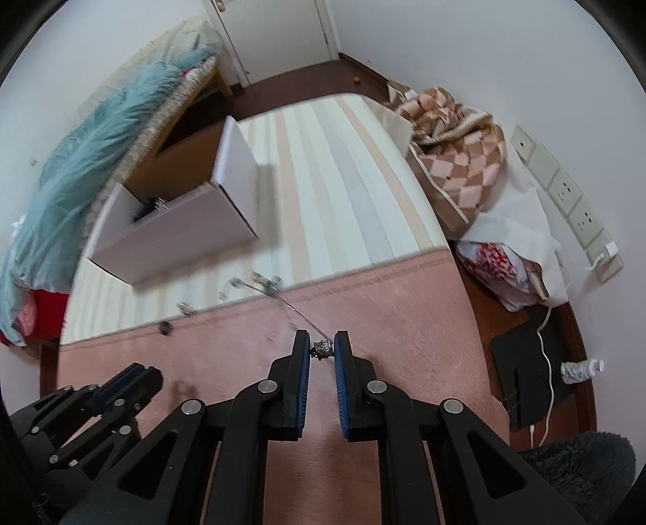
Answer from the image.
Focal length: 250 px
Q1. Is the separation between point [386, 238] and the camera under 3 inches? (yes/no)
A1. no

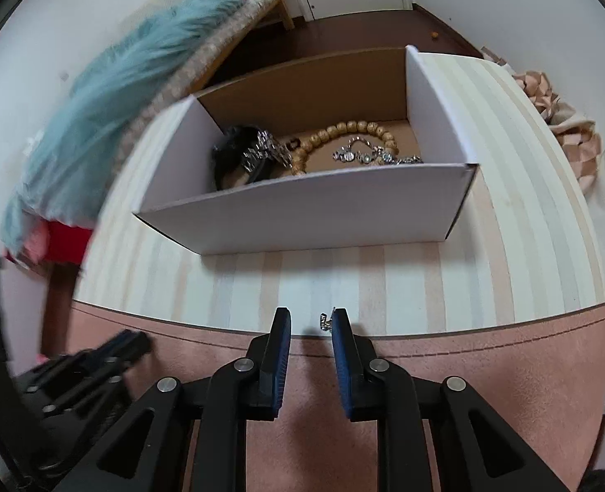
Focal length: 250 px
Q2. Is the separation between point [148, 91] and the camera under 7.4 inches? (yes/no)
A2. no

